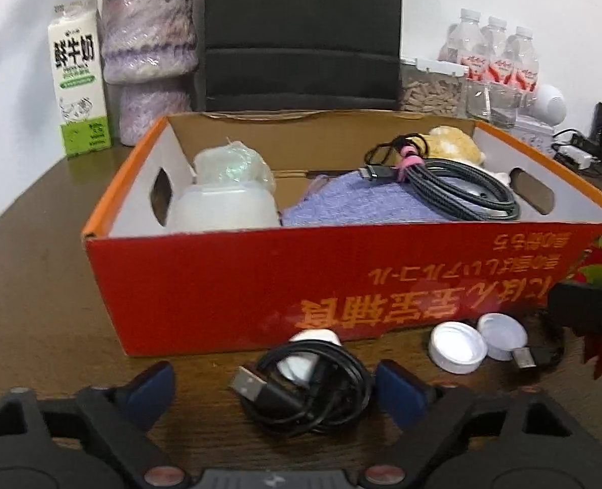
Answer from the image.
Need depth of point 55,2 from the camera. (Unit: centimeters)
42.6
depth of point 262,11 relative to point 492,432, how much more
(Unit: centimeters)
33.2
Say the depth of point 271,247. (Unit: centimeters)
14.5
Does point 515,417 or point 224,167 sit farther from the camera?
point 224,167
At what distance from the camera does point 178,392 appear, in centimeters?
15.7
